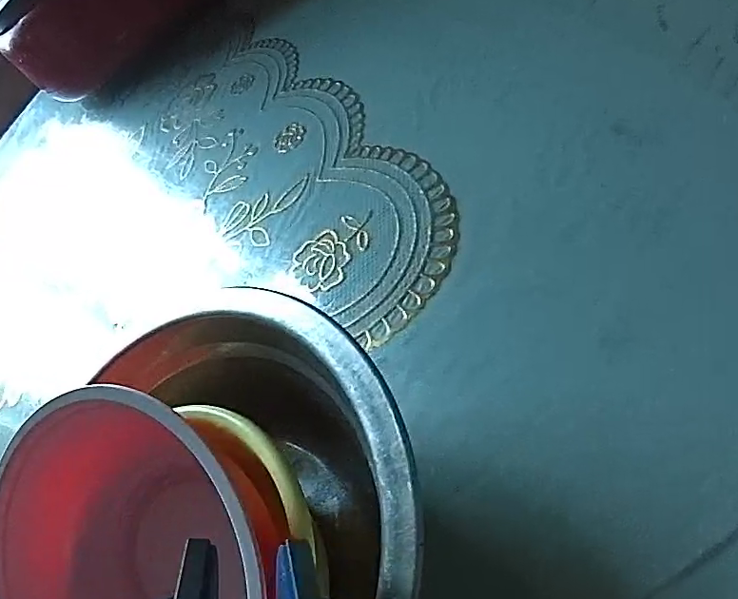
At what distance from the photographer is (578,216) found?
197 mm

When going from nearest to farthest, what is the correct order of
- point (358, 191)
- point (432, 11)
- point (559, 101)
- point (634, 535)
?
point (634, 535) < point (559, 101) < point (358, 191) < point (432, 11)

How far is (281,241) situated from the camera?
0.881 feet

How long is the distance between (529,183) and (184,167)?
22.6 centimetres

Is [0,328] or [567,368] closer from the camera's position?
[567,368]

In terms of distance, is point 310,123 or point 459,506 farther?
point 310,123

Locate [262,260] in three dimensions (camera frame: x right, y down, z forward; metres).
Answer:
(-0.049, -0.019, 0.269)

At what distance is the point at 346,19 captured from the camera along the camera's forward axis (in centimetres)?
34.0

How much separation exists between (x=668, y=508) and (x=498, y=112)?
16.6 cm

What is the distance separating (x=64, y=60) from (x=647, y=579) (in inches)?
22.87

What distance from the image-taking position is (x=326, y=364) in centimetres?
14.9

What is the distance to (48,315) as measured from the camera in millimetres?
368

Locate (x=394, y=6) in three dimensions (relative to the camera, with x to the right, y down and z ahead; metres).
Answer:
(0.023, -0.175, 0.320)

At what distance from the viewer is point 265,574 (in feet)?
0.373

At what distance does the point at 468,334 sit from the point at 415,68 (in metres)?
0.152

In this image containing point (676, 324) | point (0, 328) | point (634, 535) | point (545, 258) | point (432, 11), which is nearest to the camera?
point (634, 535)

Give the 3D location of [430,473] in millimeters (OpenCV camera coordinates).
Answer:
(20, 54, 180)

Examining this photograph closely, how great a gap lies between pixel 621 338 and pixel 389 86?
175mm

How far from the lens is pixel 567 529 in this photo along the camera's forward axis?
151 mm

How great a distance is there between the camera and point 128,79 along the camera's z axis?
19.83 inches

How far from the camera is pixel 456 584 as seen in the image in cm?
15.7

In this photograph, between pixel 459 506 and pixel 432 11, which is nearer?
pixel 459 506

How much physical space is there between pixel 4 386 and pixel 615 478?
39.5 cm
